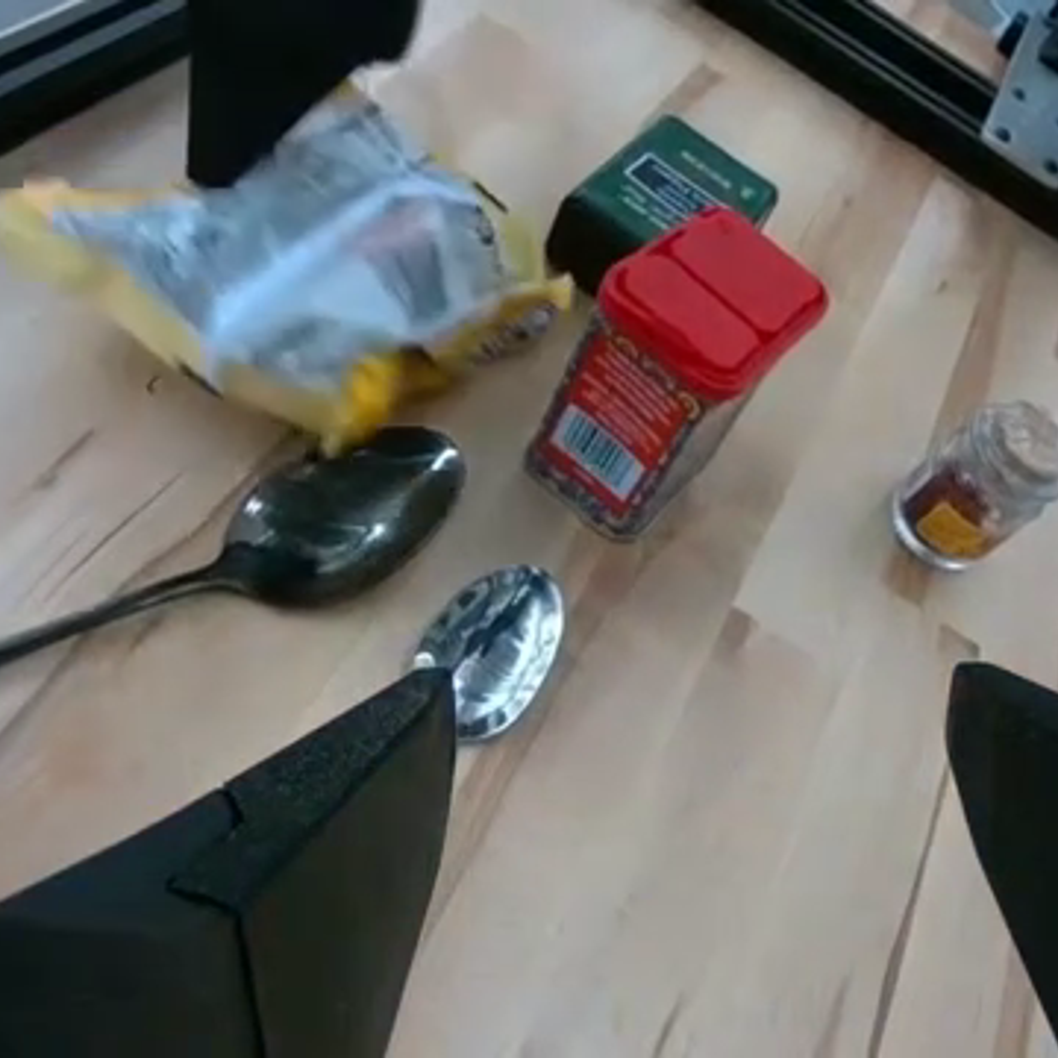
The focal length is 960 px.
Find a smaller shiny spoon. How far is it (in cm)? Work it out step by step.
Position in the image: (498, 645)
Endpoints: (449, 599), (539, 688)
Apparent size = sqrt((539 - 449)^2 + (688 - 599)^2) = 127 px
True size ≈ 3.6 cm
Depth = focal length * true size / apparent size = 960 * 3.6 / 127 = 27.2 cm
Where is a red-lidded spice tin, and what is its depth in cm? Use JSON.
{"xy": [671, 365], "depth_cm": 24.7}
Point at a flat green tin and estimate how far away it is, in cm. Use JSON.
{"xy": [662, 177], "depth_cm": 36.3}
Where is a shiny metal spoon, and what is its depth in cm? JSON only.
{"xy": [145, 592], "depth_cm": 24.4}
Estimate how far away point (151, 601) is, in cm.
24.4
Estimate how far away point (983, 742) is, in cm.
9.8
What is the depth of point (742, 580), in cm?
31.7
